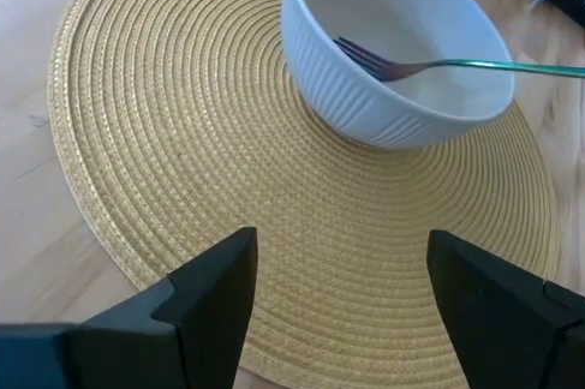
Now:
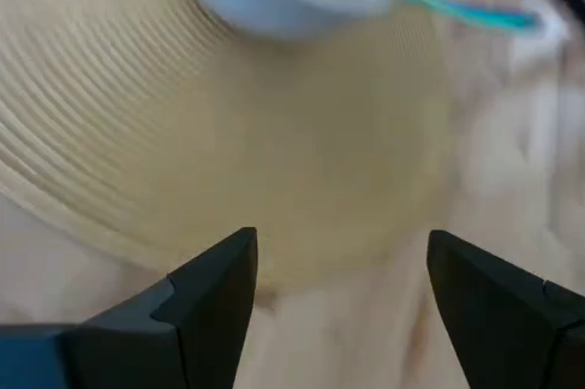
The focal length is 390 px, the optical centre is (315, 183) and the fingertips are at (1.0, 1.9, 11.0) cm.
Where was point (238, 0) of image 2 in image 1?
[356, 115]
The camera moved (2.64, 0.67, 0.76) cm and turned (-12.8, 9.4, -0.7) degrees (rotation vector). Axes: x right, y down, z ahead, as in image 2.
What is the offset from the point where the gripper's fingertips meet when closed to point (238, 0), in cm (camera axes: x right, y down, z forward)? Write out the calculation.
Match in image 1: (356, 115)
Lens distortion: small
Without the rotation = (356, 115) rotated by (12.8, -9.4, 0.7) degrees = (294, 20)
Parallax in x = 294 - 238 = 56 px
Pixels from centre = 294 - 315 = -21 px
Depth = (focal length × move right - pixels from centre × move ahead) / parallax = (390 × 2.64 - (-21) × 0.76) / 56 = (1029.6 - (-15.96)) / 56 = 1045.56 / 56 = 18.7 cm
Right of the camera = (x - centre x) × depth / focal length = (238 - 315) × 18.7 / 390 = -3.7 cm
Down from the camera = (y - centre y) × depth / focal length = (0 - 183) × 18.7 / 390 = -8.8 cm
From the fingertips = (right, down, depth) - fingertips = (-3.7, -8.8, 18.7) - (1.0, 1.9, 11.0) = (-4.7, -10.7, 7.7) cm
Is that point where the fingertips would close? no
